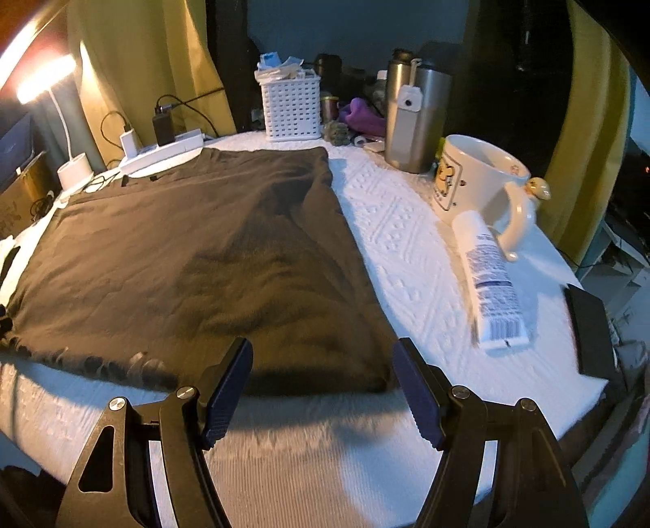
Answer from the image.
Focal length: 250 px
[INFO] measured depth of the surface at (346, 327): 15.1cm
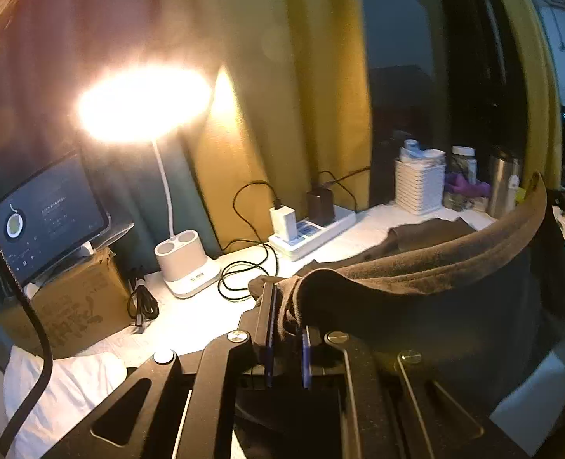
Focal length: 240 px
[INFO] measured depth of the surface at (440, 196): 46.9cm
